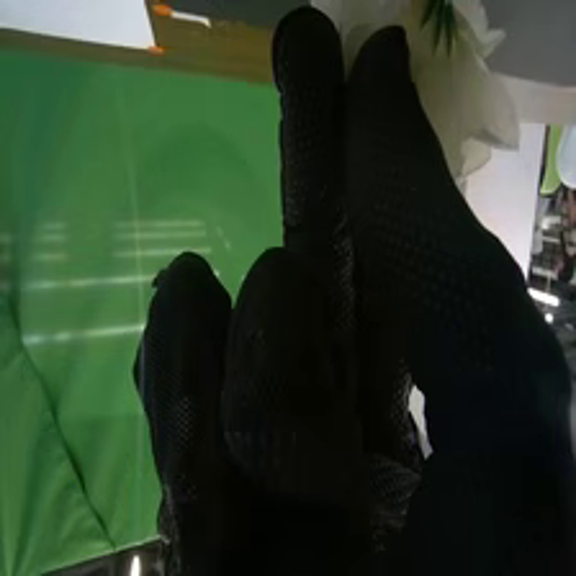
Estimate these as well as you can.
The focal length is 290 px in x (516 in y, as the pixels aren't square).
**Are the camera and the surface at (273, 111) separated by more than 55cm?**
yes

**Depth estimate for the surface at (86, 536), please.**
106.7cm

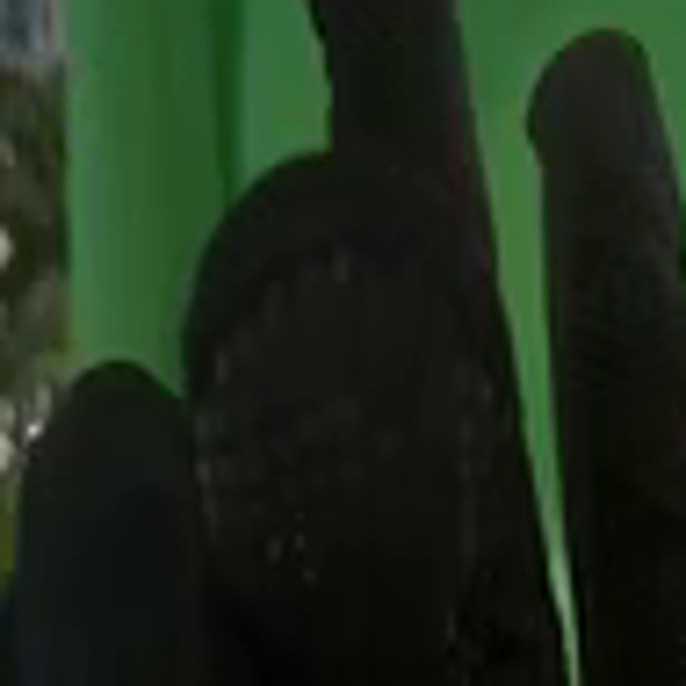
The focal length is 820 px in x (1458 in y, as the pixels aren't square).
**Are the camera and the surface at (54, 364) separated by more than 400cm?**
no

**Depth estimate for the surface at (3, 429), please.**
283.7cm

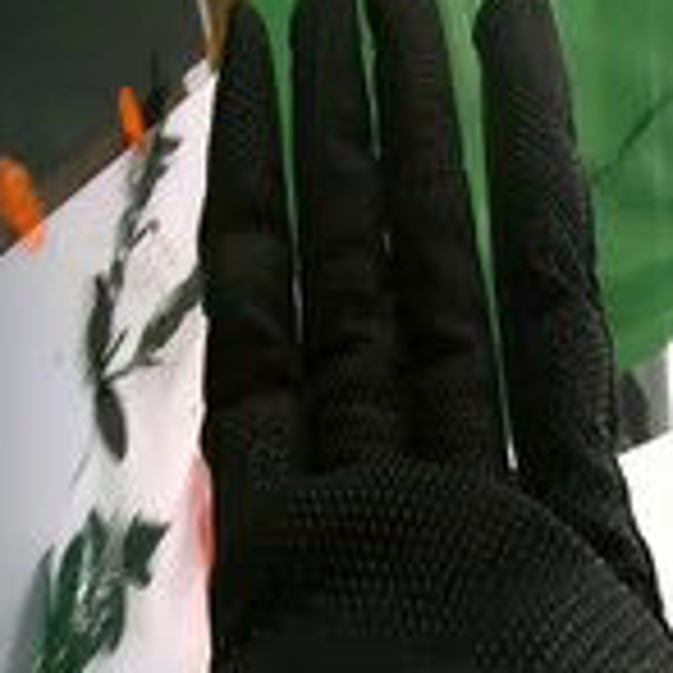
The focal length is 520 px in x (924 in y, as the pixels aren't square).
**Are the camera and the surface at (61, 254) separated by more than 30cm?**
no

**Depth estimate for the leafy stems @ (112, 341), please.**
25.1cm

